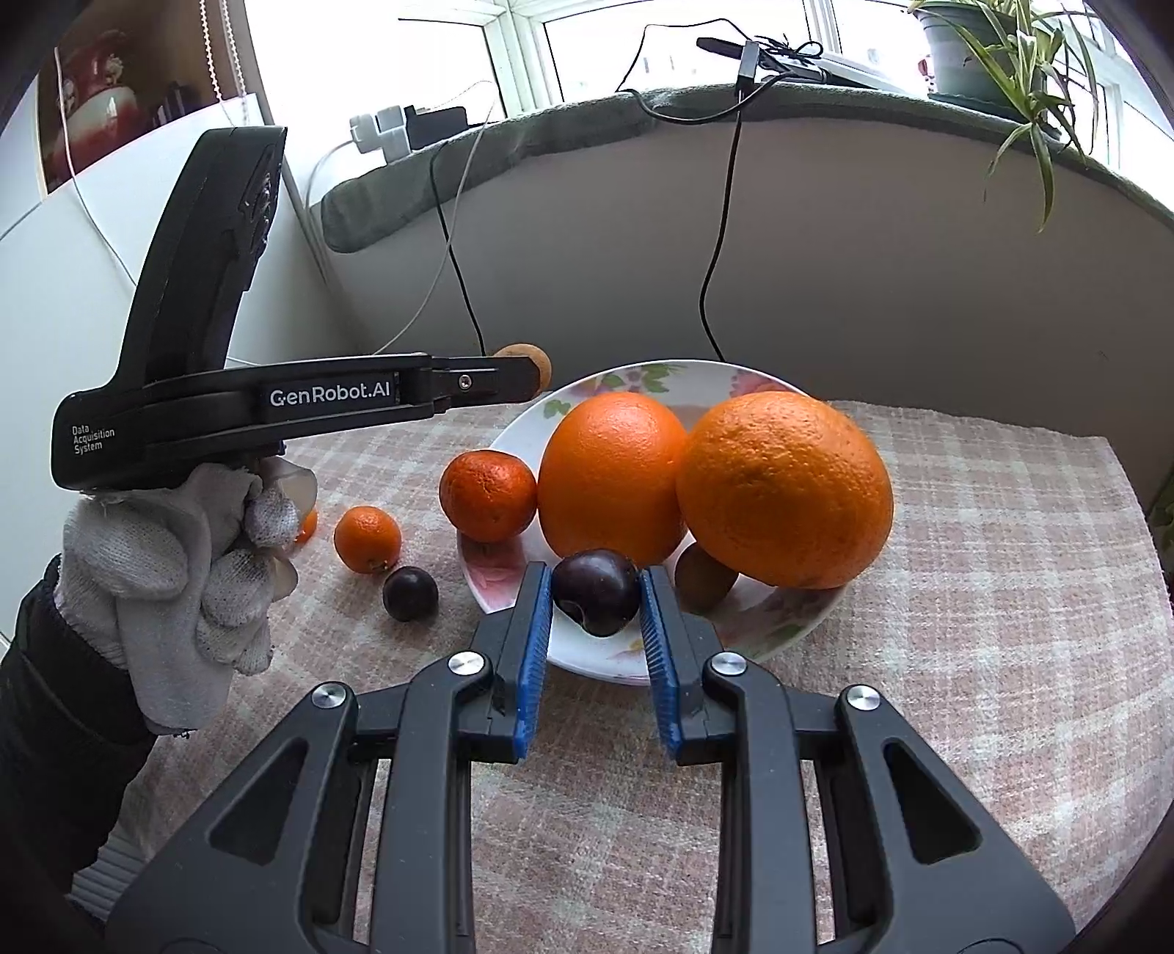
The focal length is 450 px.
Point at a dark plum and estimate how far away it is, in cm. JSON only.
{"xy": [596, 591], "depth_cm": 11.2}
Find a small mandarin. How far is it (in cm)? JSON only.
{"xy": [367, 538], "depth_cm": 20.8}
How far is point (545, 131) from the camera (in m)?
0.296
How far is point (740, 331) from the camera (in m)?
0.367
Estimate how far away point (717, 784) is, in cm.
12.2
